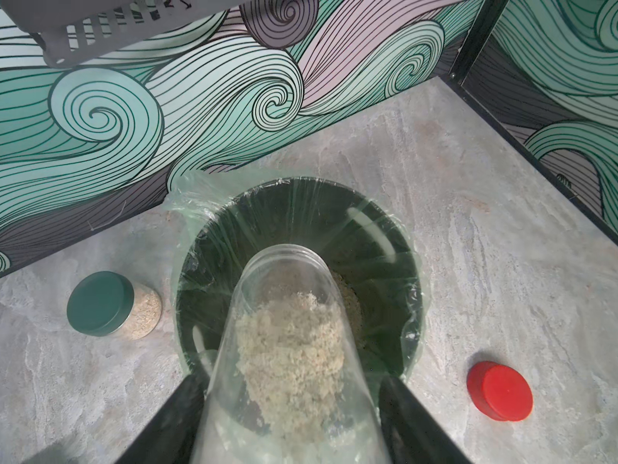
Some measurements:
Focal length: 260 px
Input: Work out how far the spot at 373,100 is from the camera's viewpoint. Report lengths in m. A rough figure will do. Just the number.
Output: 0.63
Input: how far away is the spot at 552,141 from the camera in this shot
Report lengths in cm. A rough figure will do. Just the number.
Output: 58
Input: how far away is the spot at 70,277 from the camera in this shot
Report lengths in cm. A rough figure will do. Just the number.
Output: 46
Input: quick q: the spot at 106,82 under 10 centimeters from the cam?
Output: No.
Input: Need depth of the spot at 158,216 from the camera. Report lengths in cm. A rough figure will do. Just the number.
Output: 51
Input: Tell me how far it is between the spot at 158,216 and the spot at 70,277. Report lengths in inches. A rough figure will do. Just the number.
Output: 8
